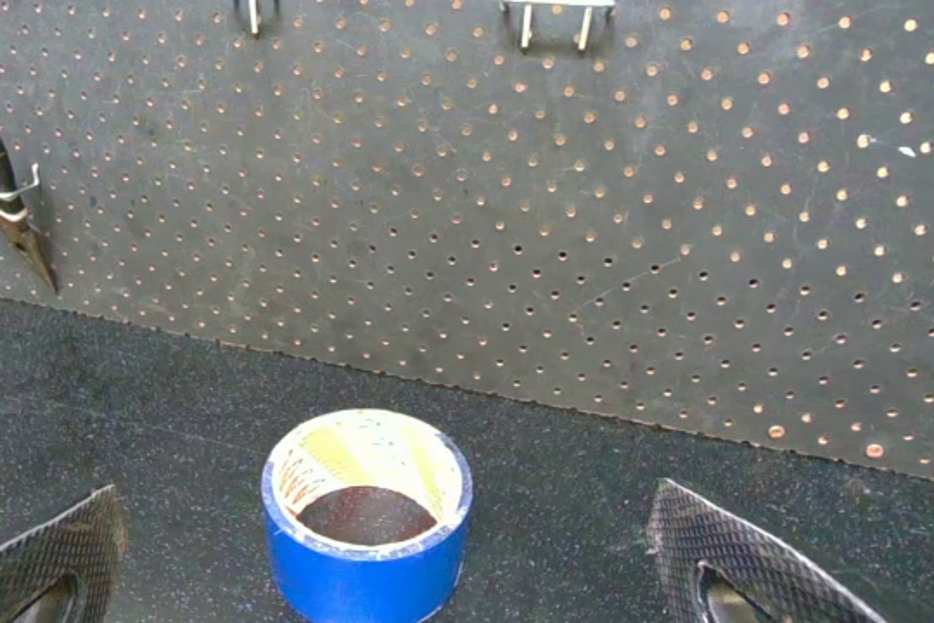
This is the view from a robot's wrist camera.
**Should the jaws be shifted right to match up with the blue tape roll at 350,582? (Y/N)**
N.

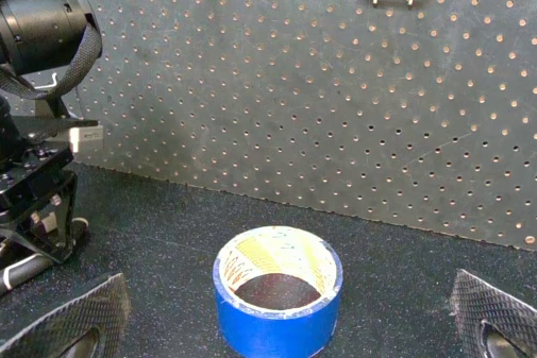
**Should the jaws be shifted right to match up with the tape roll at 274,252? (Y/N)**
N.

